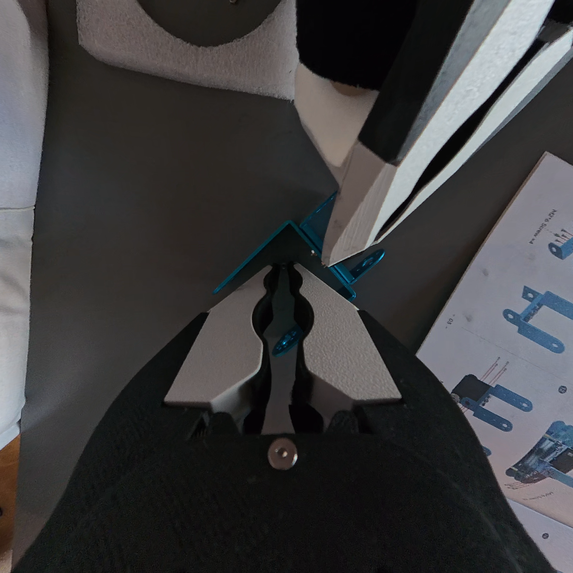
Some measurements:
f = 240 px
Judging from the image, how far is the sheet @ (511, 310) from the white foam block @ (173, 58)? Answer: 23.8 cm
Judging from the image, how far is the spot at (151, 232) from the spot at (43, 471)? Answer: 23.4 cm
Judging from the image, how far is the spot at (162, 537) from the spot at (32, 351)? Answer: 21.8 cm
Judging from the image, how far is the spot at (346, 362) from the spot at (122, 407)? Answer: 6.3 cm
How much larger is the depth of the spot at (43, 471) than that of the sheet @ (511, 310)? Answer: 5.6 cm
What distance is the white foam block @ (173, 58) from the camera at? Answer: 12.2 cm
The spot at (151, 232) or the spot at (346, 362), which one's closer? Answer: The spot at (346, 362)
